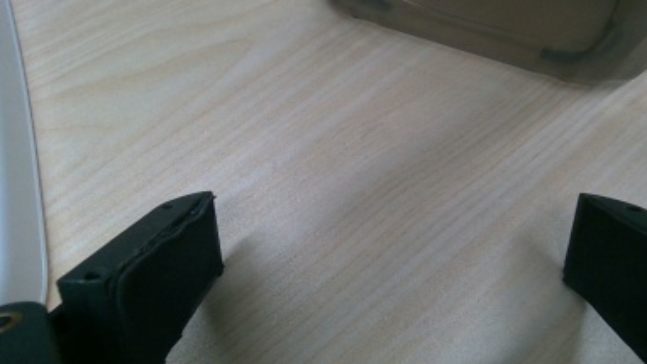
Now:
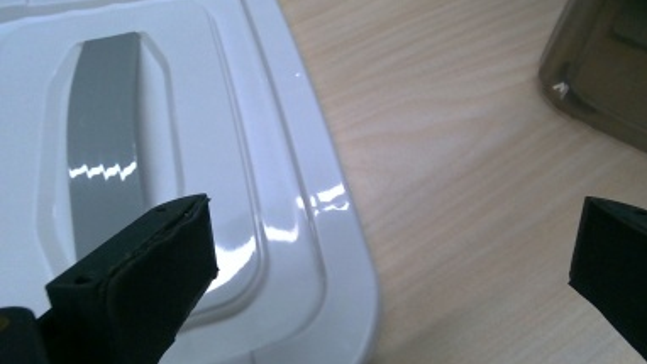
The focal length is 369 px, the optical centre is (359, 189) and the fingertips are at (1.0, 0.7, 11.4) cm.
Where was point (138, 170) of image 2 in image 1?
out of view
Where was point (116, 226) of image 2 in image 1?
out of view
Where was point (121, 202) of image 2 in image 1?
out of view
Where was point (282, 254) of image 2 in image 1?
out of view
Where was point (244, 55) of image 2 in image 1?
out of view
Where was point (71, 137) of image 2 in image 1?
out of view
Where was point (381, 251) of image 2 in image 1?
[67, 232]
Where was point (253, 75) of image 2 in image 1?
out of view
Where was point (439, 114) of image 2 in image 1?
[184, 42]
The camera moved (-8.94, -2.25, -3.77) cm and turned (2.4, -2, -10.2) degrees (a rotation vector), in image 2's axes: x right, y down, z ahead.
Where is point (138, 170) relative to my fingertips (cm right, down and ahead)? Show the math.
In image 1: out of view, so can't triangulate
Depth by eye: about 14.0 cm
Right of the camera = (x - centre x) * depth / focal length = (138 - 359) * 14.0 / 369 = -8.4 cm
Down from the camera = (y - centre y) * depth / focal length = (170 - 189) * 14.0 / 369 = -0.7 cm
From the fingertips = (right, down, depth) - fingertips = (-8.4, -0.7, 14.0) - (1.0, 0.7, 11.4) = (-9.4, -1.4, 2.6) cm
Between the fingers? no
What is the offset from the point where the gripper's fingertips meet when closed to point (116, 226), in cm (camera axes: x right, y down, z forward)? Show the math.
In image 1: out of view, so can't triangulate
Depth by eye: about 13.0 cm
Right of the camera = (x - centre x) * depth / focal length = (116 - 359) * 13.0 / 369 = -8.6 cm
Down from the camera = (y - centre y) * depth / focal length = (226 - 189) * 13.0 / 369 = 1.3 cm
From the fingertips = (right, down, depth) - fingertips = (-8.6, 1.3, 13.0) - (1.0, 0.7, 11.4) = (-9.6, 0.6, 1.6) cm
Between the fingers? no
